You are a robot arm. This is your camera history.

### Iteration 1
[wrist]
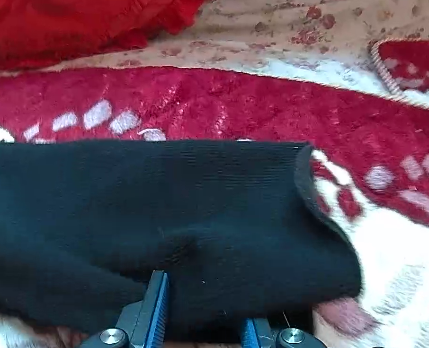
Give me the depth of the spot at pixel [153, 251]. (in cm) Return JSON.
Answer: {"estimate_cm": 12.9}
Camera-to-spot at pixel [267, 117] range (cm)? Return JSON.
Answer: {"estimate_cm": 21.5}
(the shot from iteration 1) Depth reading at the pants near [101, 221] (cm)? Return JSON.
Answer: {"estimate_cm": 14.0}

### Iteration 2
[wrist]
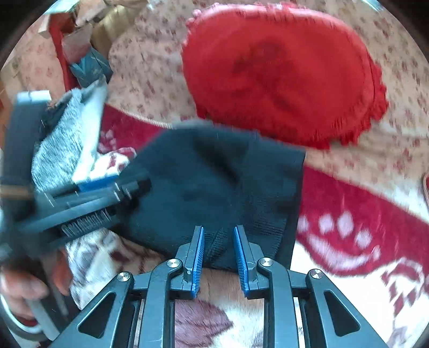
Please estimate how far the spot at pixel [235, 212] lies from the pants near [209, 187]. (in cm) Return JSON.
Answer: {"estimate_cm": 3.0}

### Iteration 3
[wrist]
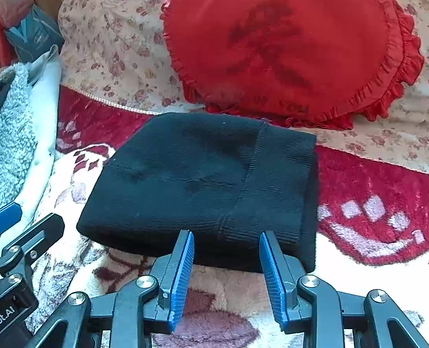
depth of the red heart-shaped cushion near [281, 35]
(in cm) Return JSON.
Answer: {"estimate_cm": 26.1}
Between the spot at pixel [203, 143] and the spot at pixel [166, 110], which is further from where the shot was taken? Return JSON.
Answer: {"estimate": "spot at pixel [166, 110]"}
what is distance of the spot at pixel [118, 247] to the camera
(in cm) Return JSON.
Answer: {"estimate_cm": 19.5}
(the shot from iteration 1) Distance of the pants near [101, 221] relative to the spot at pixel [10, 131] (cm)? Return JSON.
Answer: {"estimate_cm": 15.1}
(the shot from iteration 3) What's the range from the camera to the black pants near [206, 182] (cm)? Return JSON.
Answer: {"estimate_cm": 19.4}
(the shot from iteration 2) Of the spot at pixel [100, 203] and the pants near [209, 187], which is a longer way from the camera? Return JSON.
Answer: {"estimate": "pants near [209, 187]"}
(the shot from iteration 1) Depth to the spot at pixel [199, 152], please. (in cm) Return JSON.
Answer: {"estimate_cm": 15.9}
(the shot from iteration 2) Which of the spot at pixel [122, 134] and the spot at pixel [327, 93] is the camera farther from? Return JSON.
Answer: {"estimate": "spot at pixel [122, 134]"}
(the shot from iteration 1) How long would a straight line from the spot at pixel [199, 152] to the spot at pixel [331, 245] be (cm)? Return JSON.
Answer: {"estimate_cm": 8.4}
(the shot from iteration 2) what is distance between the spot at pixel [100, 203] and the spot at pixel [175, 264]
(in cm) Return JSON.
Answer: {"estimate_cm": 6.5}
